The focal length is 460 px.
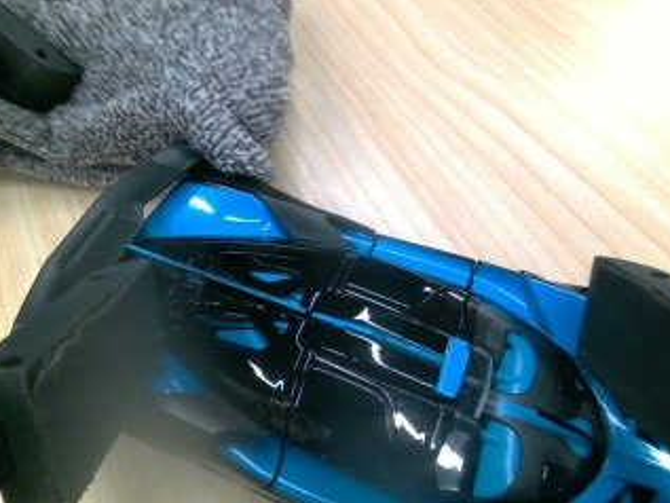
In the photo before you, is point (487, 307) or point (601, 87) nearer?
point (487, 307)

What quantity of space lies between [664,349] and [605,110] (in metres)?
0.125

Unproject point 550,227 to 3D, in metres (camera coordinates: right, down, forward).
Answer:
(0.066, -0.007, 0.141)

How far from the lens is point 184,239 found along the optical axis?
0.110 m

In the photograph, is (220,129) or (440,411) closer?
(440,411)

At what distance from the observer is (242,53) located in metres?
0.128

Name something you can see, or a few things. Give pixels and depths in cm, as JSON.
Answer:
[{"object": "car", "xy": [358, 315], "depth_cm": 9.1}]

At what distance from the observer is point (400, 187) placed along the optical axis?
151 mm

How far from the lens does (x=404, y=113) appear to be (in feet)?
0.550

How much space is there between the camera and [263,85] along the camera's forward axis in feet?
0.418

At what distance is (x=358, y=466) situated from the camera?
8.5 centimetres

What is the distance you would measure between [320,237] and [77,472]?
66 millimetres

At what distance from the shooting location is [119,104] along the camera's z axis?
0.418ft

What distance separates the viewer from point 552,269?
0.438ft

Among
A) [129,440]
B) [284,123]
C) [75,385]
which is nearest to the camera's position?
[75,385]

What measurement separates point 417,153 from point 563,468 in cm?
10.4

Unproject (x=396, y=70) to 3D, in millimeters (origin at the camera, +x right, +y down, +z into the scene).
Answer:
(24, -71, 180)

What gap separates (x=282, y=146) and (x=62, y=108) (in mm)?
68
